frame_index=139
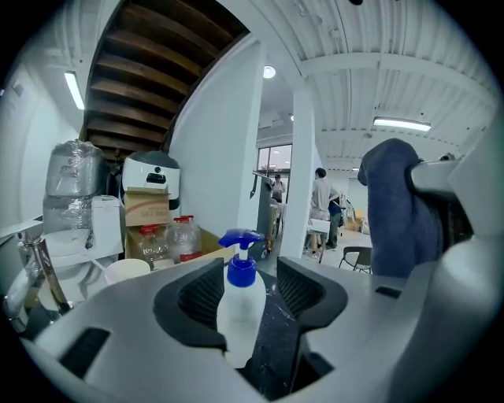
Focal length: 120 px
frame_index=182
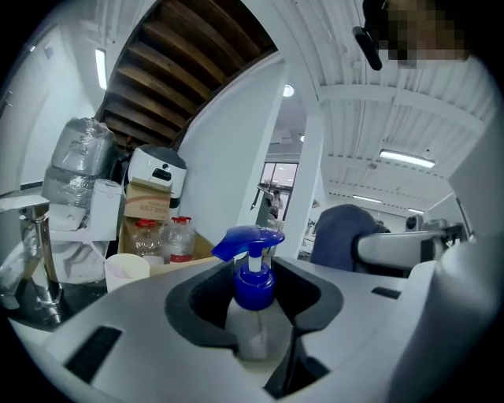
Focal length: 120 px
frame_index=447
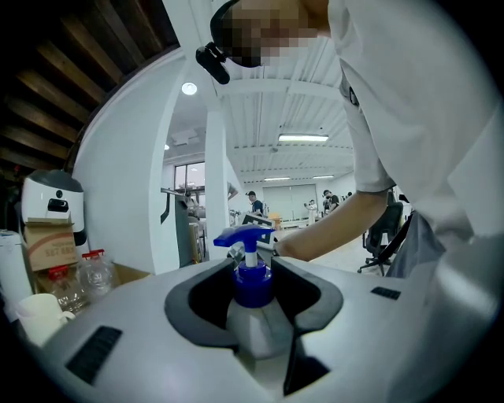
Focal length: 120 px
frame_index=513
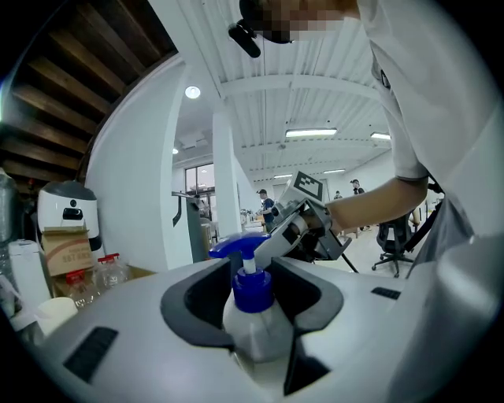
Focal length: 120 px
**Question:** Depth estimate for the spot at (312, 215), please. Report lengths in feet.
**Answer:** around 0.6 feet

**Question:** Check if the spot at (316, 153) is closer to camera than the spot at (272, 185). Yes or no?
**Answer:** yes

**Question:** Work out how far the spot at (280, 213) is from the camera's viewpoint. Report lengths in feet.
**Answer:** around 0.7 feet

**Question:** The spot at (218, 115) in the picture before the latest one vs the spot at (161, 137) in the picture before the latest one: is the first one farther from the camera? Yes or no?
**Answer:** yes

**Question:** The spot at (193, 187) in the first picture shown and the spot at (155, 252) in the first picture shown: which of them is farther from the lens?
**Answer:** the spot at (193, 187) in the first picture shown

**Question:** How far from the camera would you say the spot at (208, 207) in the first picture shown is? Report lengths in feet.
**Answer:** around 2.9 feet

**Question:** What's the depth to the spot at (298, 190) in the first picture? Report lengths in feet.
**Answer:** around 4.3 feet

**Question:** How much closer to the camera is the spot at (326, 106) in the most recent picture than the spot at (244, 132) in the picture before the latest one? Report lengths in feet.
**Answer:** 2.4 feet

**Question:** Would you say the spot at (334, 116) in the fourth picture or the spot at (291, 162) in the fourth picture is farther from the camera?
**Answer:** the spot at (291, 162) in the fourth picture

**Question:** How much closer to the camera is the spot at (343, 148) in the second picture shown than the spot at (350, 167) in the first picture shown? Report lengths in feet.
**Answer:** 4.7 feet

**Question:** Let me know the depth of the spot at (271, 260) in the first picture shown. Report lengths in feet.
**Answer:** around 4.7 feet

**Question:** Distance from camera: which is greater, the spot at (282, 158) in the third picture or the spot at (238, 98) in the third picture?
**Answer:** the spot at (282, 158) in the third picture

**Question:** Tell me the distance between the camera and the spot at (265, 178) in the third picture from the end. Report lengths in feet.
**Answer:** around 20.4 feet

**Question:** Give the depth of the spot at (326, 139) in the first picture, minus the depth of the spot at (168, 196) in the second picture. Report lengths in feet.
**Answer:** 6.3 feet

